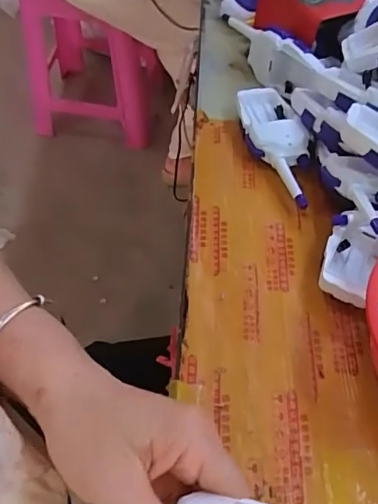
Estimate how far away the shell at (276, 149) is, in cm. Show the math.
Opposite edges: (238, 92), (305, 207)
Actual size: about 14.4 cm
Apparent size = sqrt((305 - 238)^2 + (207 - 92)^2) = 133 px
Focal length: about 470 px
Distance from the camera = focal length * actual size / apparent size = 470 * 14.4 / 133 = 50.9 cm
